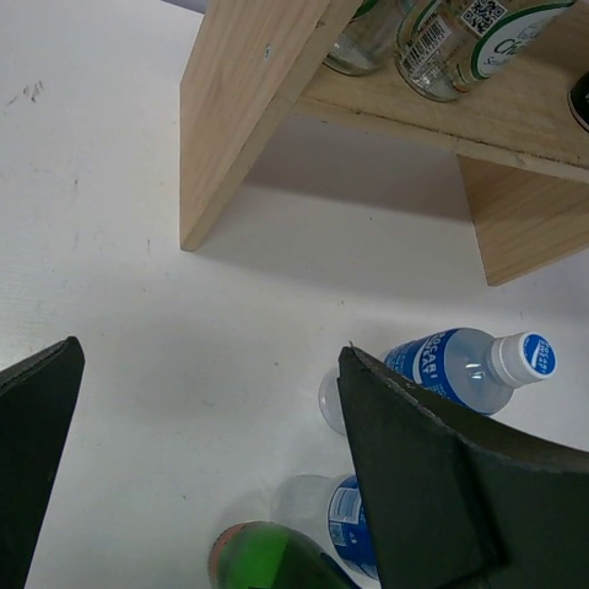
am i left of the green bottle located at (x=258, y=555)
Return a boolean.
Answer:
true
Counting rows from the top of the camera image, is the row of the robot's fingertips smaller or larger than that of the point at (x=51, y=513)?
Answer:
smaller
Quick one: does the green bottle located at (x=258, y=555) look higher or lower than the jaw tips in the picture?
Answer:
lower
